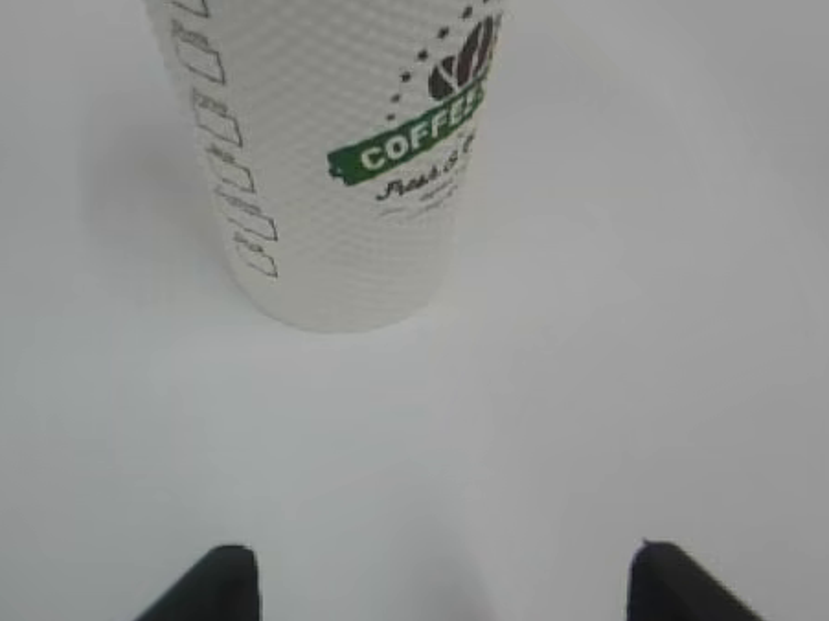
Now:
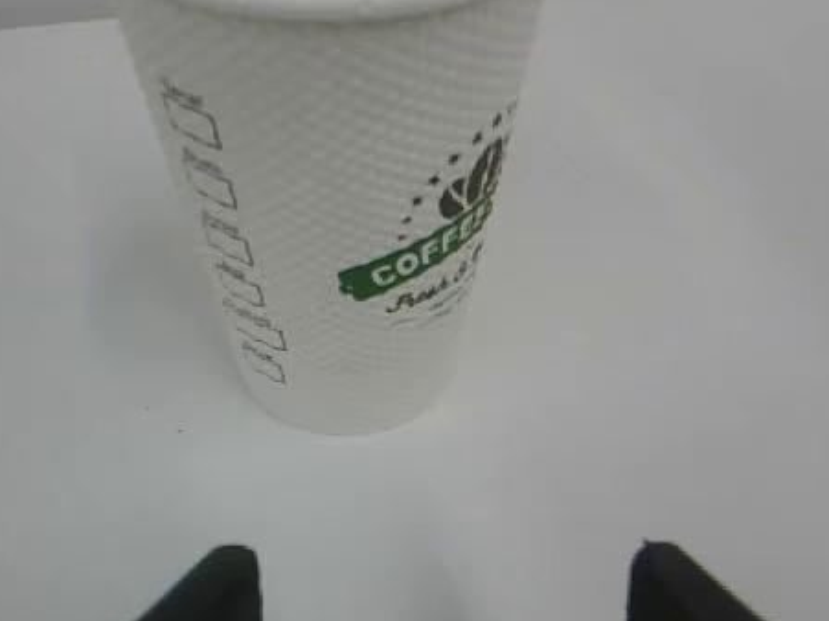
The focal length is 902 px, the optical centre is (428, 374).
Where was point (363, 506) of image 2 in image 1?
[353, 399]
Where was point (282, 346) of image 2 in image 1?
[272, 236]
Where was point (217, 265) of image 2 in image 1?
[207, 148]
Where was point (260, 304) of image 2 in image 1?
[250, 189]
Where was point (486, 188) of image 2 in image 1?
[476, 71]
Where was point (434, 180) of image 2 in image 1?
[423, 56]
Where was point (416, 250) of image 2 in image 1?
[405, 133]
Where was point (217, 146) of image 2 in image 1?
[205, 14]
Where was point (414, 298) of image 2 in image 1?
[404, 186]
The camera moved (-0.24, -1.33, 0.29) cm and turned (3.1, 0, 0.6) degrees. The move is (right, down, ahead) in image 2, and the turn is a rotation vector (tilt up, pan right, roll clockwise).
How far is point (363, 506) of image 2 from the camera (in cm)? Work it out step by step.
Same point in image 1: (353, 399)
Lens distortion: small
Without the rotation = (353, 399) rotated by (-3.1, 0, -0.6) degrees = (353, 449)
Parallax in y = 449 - 506 = -57 px
Pixels from centre = 449 - 374 = 75 px
Depth = (focal length · move down - pixels from centre · move ahead) / parallax = (902 · (-1.33) - 75 · 0.29) / (-57) = (-1199.66 - 21.75) / (-57) = -1221.41 / (-57) = 21.4 cm
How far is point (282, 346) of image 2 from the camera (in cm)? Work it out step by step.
Same point in image 1: (272, 236)
Lens distortion: small
Without the rotation = (272, 236) rotated by (-3.1, 0, -0.6) degrees = (272, 287)
Parallax in y = 287 - 346 = -59 px
Pixels from centre = 287 - 374 = -87 px
Depth = (focal length · move down - pixels from centre · move ahead) / parallax = (902 · (-1.33) - (-87) · 0.29) / (-59) = (-1199.66 - (-25.23)) / (-59) = -1174.43 / (-59) = 19.9 cm
